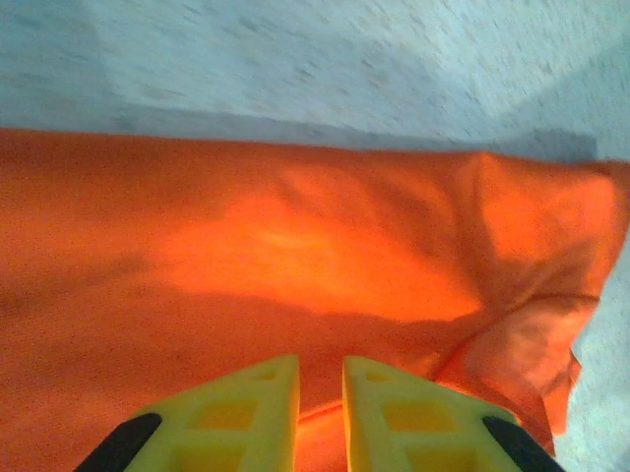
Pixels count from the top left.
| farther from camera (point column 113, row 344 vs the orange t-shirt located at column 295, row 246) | orange t-shirt located at column 295, row 246 |
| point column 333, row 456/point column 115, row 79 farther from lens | point column 333, row 456 |
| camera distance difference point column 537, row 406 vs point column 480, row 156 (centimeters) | 6.7 |
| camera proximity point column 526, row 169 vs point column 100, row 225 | point column 100, row 225 |
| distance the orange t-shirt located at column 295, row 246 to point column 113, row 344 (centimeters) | 8.0 |
